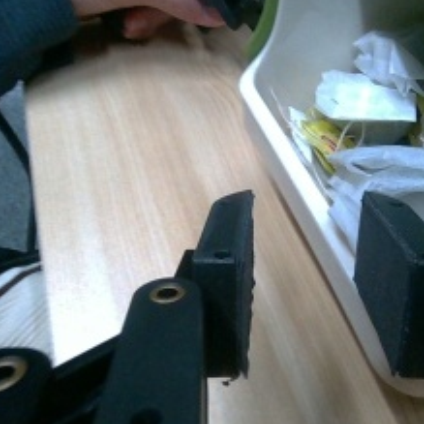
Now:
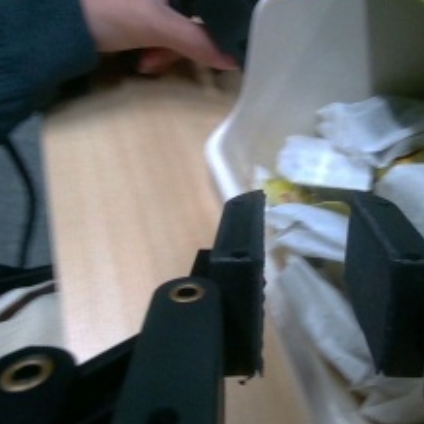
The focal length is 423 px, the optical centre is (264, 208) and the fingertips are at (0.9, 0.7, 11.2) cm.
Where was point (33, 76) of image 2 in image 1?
[8, 42]
